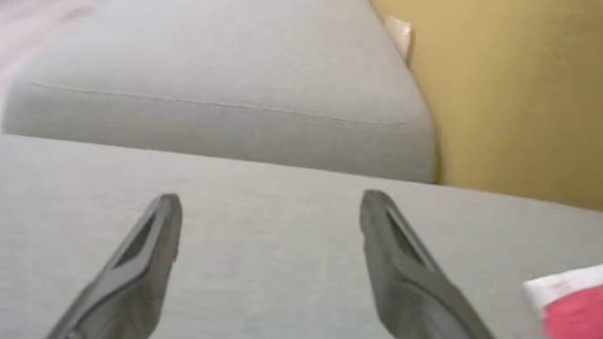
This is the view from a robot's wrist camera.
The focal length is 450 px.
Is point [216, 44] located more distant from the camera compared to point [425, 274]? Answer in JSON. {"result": true}
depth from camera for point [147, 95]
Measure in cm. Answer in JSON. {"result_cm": 51.9}
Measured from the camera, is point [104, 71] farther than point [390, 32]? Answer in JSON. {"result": false}
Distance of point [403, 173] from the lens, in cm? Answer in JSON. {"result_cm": 56.6}
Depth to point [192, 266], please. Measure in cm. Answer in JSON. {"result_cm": 23.8}
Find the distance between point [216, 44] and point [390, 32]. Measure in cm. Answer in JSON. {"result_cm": 43.2}
